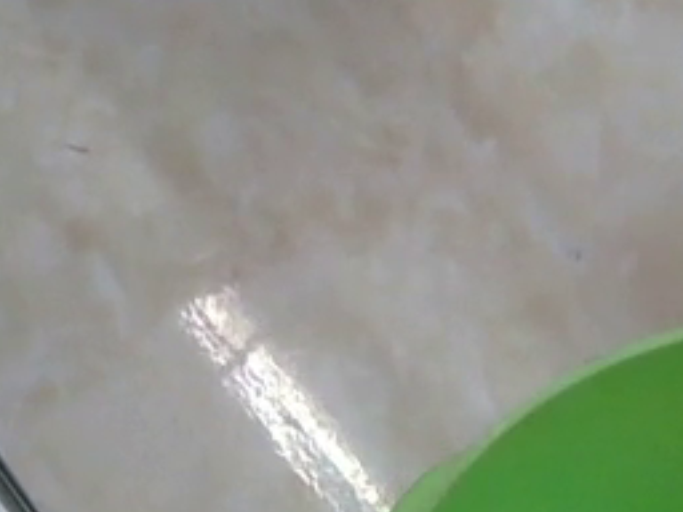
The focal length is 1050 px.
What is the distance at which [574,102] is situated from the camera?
0.345m

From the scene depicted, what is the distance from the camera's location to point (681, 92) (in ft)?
1.133

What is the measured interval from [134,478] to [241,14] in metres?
0.158

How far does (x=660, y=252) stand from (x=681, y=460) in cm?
21.5

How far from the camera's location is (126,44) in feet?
1.169

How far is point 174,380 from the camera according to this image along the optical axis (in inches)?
12.56

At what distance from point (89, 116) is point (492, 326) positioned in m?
0.148

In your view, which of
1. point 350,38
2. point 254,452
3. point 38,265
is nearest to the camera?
point 254,452

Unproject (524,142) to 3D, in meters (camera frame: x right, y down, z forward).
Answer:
(0.059, -0.036, 0.341)

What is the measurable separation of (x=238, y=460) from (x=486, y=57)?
0.506 ft

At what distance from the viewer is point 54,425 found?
1.034 feet

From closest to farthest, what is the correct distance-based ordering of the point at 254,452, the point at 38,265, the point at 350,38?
the point at 254,452, the point at 38,265, the point at 350,38

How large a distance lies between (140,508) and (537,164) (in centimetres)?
16.3

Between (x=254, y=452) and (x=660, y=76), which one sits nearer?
(x=254, y=452)

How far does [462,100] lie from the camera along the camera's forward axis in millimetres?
347

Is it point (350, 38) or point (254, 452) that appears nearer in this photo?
point (254, 452)

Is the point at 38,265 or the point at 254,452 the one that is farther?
the point at 38,265

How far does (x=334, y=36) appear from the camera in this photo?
35.5cm

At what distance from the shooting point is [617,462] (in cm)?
12.4

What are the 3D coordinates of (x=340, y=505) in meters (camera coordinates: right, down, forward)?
(0.000, 0.073, 0.306)

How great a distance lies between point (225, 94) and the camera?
1.145 ft

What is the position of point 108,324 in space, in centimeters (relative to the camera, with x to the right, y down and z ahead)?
(-7.2, 2.1, 32.5)

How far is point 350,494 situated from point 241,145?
0.118 metres
